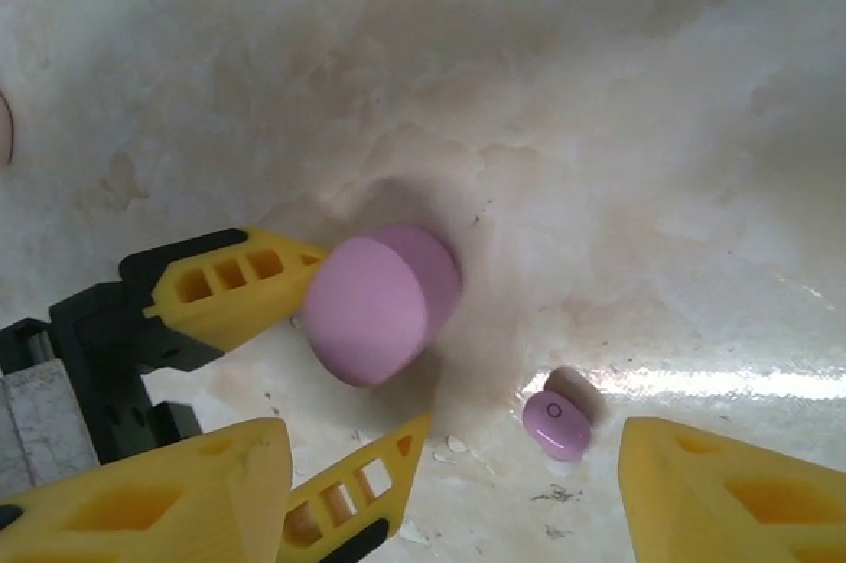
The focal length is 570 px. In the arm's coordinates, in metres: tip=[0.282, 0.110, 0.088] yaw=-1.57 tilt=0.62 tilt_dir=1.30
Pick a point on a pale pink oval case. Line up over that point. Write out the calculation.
Pale pink oval case: pixel (386, 290)
Spot straight below the gripper: (614, 291)
Error right in the picture ≈ -0.059 m
Error up in the picture ≈ -0.005 m
Picture right, in the arm's axes = (cos(yaw), sin(yaw)) = (cos(-1.57), sin(-1.57)) = (0.001, -1.000)
Picture up, in the arm's axes = (-sin(yaw), cos(yaw)) = (1.000, 0.001)
Move = error right × picture right + error up × picture up = -0.059 × (0.001, -1.000) + (-0.005) × (1.000, 0.001) = (-0.005, 0.059) m
Target = tip + move = (0.282, 0.110) + (-0.005, 0.059) = (0.277, 0.169) m
Distance to move = √((-0.005)² + 0.059²) = 0.059 m
Lined up to begin with (within 0.02 m)? 0.059 ≥ 0.02, so no
